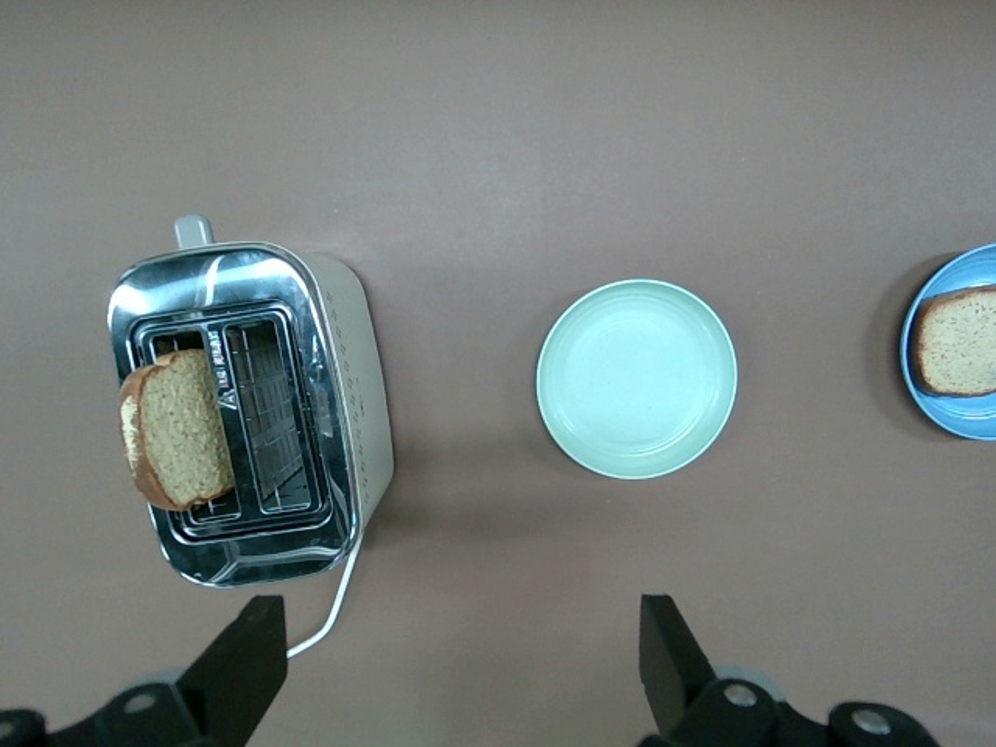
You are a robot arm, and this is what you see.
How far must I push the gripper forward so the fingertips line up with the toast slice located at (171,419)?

~24.1 cm

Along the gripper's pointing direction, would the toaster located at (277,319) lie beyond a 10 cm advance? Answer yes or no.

Yes

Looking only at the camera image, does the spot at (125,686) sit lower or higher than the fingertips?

Lower

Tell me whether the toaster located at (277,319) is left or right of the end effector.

Left

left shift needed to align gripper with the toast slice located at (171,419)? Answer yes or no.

Yes

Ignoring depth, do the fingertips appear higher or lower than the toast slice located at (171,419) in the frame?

Lower

